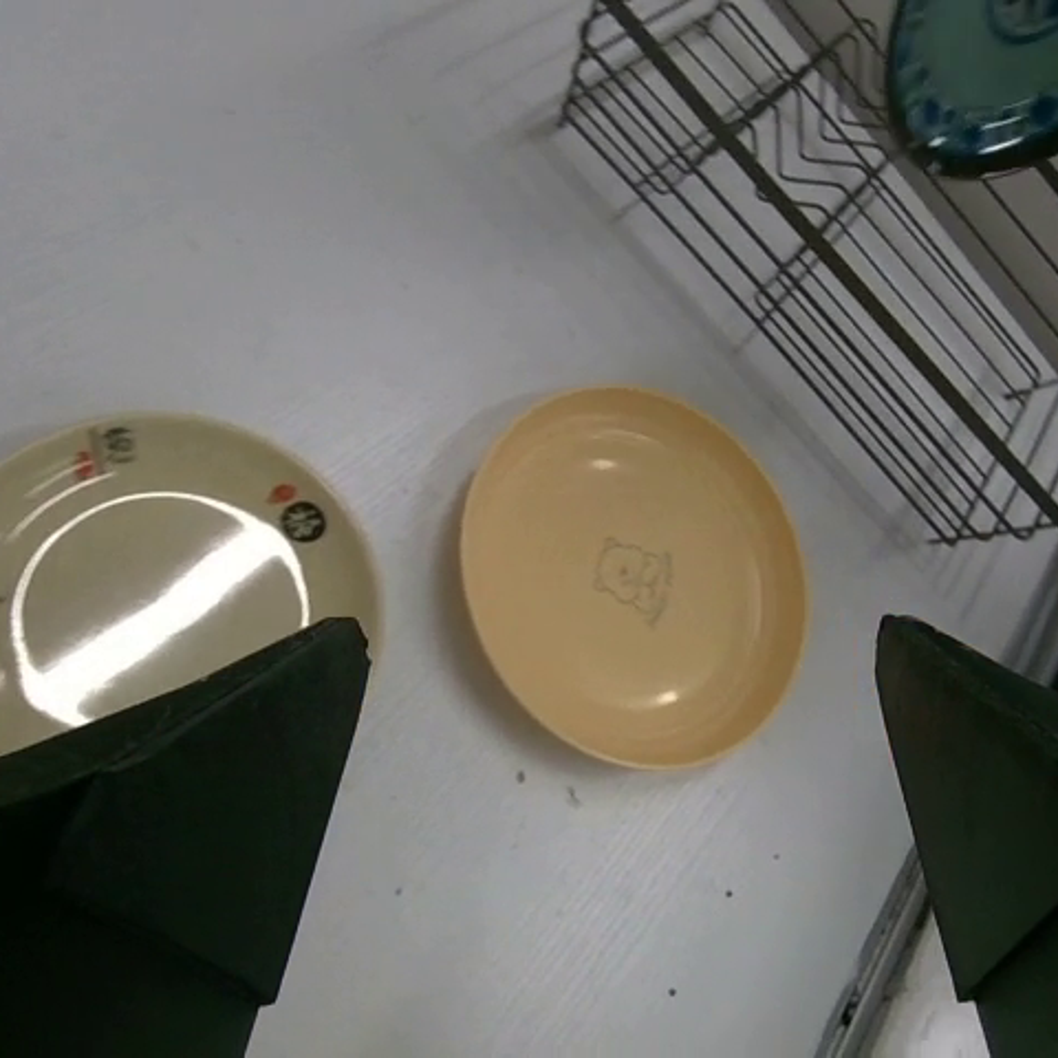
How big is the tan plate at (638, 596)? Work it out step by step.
Actual span ~ 19.1 cm
Opposite edges: (633, 391), (633, 765)
Span in the image = 765 - 391 = 374 px
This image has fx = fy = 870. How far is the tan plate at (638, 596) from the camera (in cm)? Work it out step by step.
Distance = focal length * actual span / span in the image = 870 * 19.1 / 374 = 44.4 cm
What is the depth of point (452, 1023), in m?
0.344
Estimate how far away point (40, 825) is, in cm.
7.2
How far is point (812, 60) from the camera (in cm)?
62.0
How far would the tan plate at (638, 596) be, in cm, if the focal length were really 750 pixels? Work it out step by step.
Distance = focal length * actual span / span in the image = 750 * 19.1 / 374 = 38.3 cm
